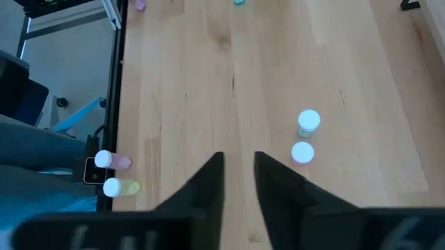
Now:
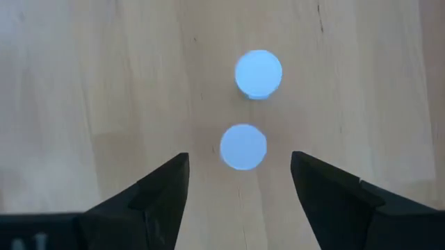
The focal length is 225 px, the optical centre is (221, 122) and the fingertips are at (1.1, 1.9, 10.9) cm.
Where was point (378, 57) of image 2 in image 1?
[379, 117]
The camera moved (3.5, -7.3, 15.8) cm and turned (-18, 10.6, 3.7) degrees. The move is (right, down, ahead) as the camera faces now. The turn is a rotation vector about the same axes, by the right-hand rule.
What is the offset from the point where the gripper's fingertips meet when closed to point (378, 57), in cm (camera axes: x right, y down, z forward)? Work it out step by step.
In image 1: (379, 117)
Lens distortion: small
Corrected for the turn = (379, 117) rotated by (18, -10.6, -3.7) degrees = (328, 39)
Parallax in x = 328 - 378 = -50 px
Pixels from centre = 328 - 221 = 107 px
Depth = (focal length * move right - pixels from centre * move ahead) / parallax = (225 * 3.5 - 107 * 15.8) / (-50) = (787.5 - 1690.6) / (-50) = -903.1 / (-50) = 18.1 cm
Right of the camera = (x - centre x) * depth / focal length = (378 - 221) * 18.1 / 225 = 12.6 cm
Down from the camera = (y - centre y) * depth / focal length = (57 - 122) * 18.1 / 225 = -5.2 cm
From the fingertips = (right, down, depth) - fingertips = (12.6, -5.2, 18.1) - (1.1, 1.9, 10.9) = (11.5, -7.1, 7.2) cm
Between the fingers? no
